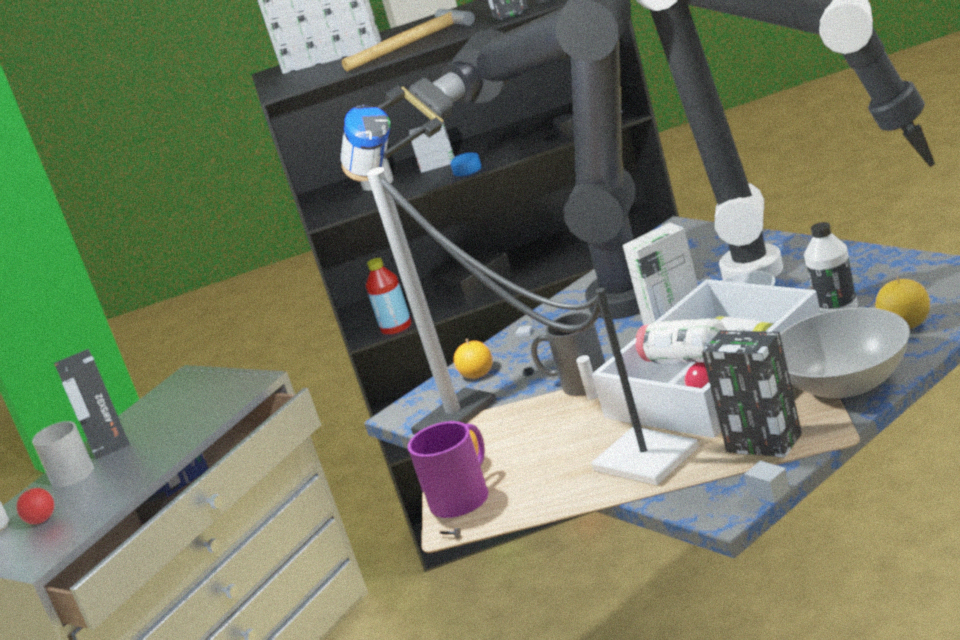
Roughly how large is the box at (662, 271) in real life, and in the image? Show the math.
True size ≈ 12.6 cm
Edge pixels: (652, 231), (672, 307)
Size in the image = √((672 - 652)² + (307 - 231)²) = 79 px
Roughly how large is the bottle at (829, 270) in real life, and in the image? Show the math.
True size ≈ 13.8 cm
Edge pixels: (819, 222), (837, 309)
Size in the image = √((837 - 819)² + (309 - 222)²) = 89 px
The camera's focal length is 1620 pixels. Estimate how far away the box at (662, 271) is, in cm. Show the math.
Distance = focal length × true size / size in the image = 1620 × 12.6 / 79 = 258.4 cm
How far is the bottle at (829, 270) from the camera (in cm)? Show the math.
Distance = focal length × true size / size in the image = 1620 × 13.8 / 89 = 251.2 cm
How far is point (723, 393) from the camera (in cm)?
217.6
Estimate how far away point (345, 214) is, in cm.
328.3
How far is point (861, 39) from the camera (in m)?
2.43
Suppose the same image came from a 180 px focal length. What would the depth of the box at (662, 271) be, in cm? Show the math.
Distance = focal length × true size / size in the image = 180 × 12.6 / 79 = 28.7 cm
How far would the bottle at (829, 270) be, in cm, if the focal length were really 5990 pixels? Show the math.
Distance = focal length × true size / size in the image = 5990 × 13.8 / 89 = 928.8 cm
